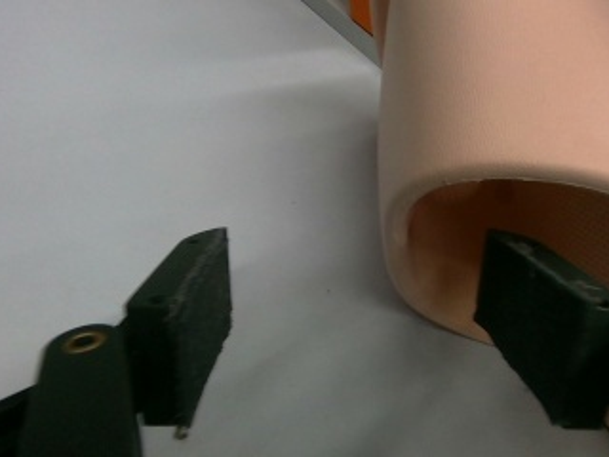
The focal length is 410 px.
- Determine the distance from the spot at 448,176 to the spot at 322,265. Use millimeters. Tell me briefly.
- Estimated: 72 mm.
- Determine the distance from the spot at 486,139 to the spot at 280,387. Use millimeters. Tell me briefly.
- Estimated: 84 mm.
- Determine the distance from the spot at 193,435 to the spot at 522,73. Use millimeters. Tell me briefly.
- Estimated: 116 mm.
